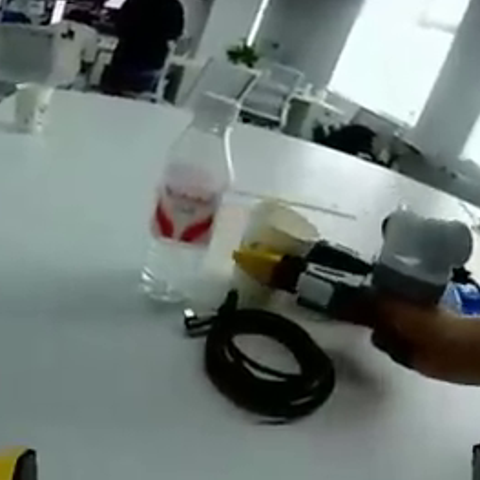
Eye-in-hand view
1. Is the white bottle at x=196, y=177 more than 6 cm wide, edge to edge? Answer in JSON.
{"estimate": false}
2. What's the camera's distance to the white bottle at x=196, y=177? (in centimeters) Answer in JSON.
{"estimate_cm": 27.5}
